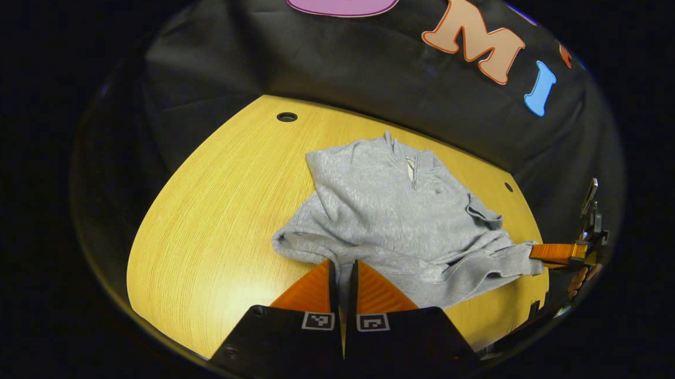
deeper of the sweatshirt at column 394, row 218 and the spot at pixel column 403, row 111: spot at pixel column 403, row 111
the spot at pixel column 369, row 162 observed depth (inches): 14.4
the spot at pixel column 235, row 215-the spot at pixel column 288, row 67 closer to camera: spot at pixel column 235, row 215
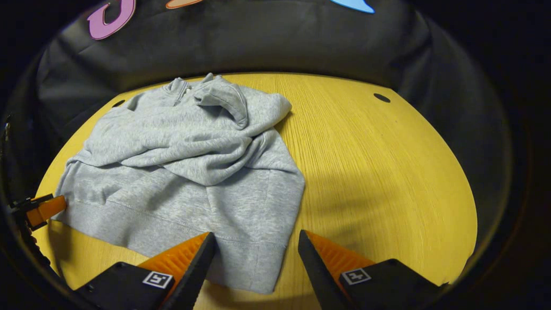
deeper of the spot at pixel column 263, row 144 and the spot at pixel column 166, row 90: spot at pixel column 166, row 90
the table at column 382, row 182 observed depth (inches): 7.8
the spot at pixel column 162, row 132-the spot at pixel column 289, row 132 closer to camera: spot at pixel column 162, row 132
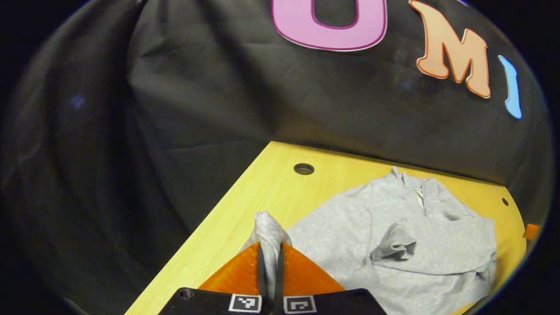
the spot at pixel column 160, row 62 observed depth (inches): 14.9
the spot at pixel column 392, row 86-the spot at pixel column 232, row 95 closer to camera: spot at pixel column 392, row 86
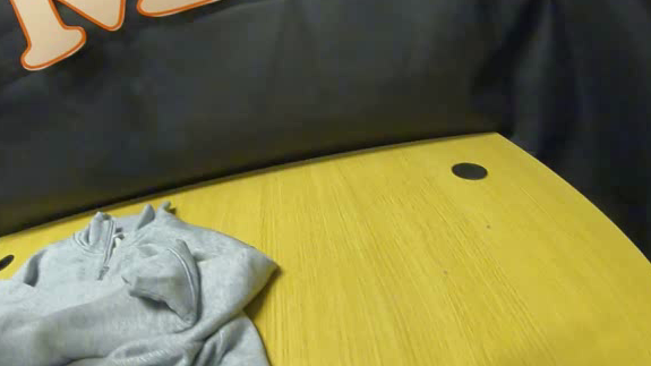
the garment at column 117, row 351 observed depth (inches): 9.0
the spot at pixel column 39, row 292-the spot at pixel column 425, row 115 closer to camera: spot at pixel column 39, row 292
